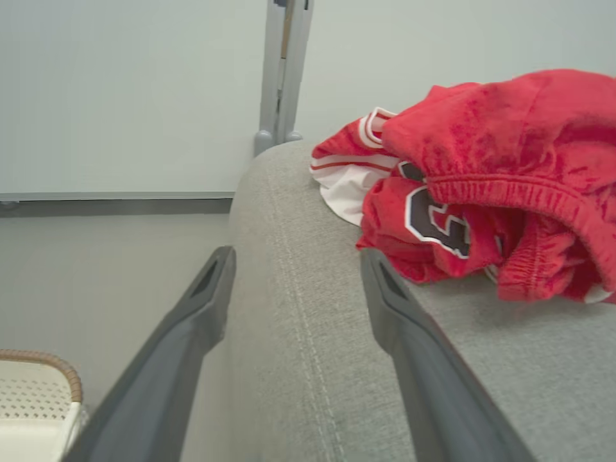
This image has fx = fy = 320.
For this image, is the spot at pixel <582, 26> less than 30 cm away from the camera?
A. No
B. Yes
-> A
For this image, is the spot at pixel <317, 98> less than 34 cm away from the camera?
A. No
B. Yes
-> A
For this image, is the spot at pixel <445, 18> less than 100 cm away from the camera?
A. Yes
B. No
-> A
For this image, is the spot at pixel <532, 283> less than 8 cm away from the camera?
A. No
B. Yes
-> A
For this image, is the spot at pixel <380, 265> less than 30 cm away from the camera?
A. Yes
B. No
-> A
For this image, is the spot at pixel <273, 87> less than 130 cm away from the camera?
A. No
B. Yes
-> B
